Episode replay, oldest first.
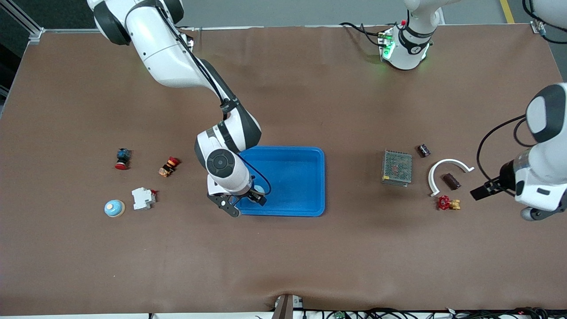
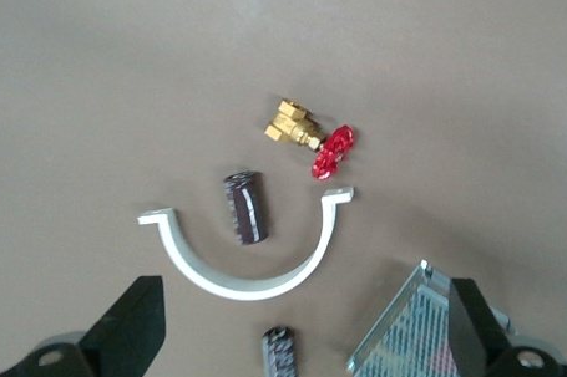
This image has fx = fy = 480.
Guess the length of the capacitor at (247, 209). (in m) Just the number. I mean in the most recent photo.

0.065

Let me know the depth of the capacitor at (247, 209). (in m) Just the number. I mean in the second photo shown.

0.430

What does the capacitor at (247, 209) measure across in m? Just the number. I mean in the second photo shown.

0.031

